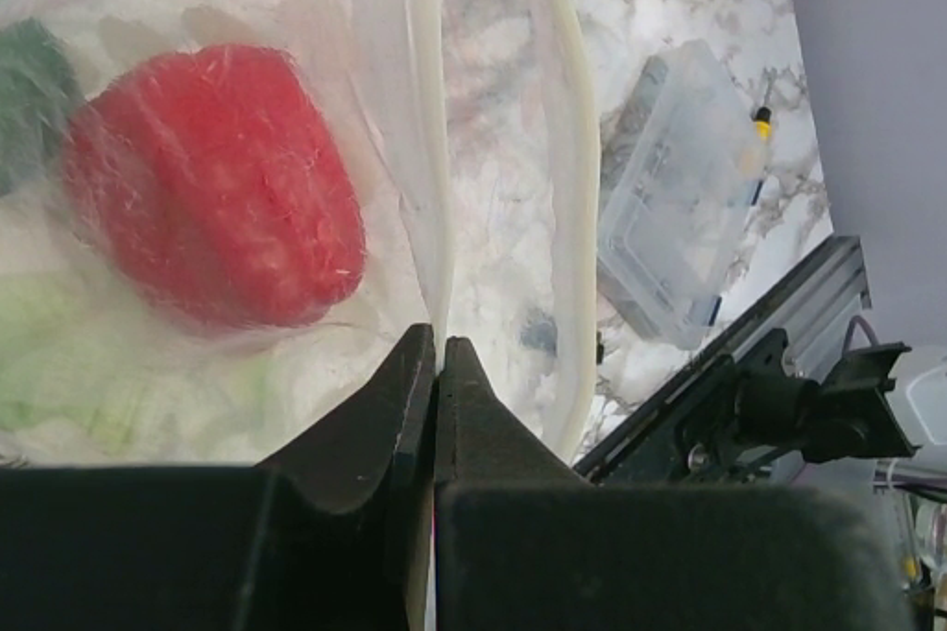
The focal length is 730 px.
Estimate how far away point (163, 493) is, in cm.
3.4
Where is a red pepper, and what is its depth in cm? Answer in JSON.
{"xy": [205, 176], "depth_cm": 20.3}
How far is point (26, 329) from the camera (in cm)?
26.5
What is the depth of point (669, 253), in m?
0.547
